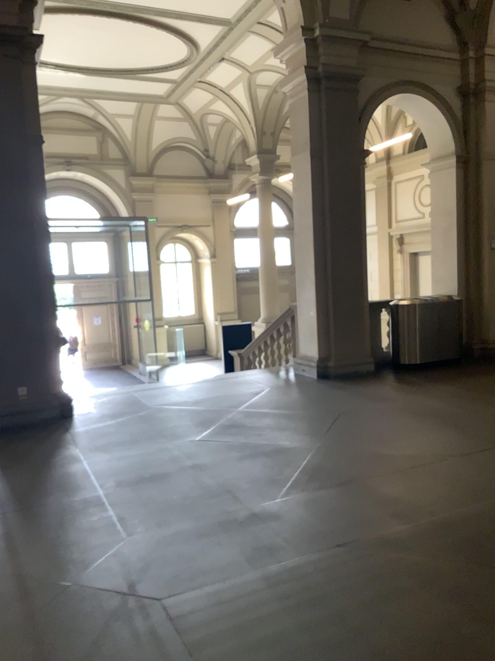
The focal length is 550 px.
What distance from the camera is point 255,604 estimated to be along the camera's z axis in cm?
255

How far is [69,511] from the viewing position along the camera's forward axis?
3678mm

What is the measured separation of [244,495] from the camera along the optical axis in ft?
12.5

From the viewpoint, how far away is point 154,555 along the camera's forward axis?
10.00 ft

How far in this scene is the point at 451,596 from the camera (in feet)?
8.31

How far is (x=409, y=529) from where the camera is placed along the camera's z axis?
3.18 metres

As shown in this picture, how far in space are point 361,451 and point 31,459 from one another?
2.82 meters

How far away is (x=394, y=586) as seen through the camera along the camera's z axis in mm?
2635

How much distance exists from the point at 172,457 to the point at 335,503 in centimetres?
165

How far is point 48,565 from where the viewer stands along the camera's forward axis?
9.82 feet

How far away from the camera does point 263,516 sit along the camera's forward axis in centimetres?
347

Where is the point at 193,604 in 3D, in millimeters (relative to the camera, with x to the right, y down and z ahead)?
(-247, 1307, 2578)

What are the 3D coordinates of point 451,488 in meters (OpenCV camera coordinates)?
(1.38, 1.11, 3.73)

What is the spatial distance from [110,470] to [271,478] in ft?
4.30

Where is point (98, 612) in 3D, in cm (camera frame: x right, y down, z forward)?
(-69, 134, 257)
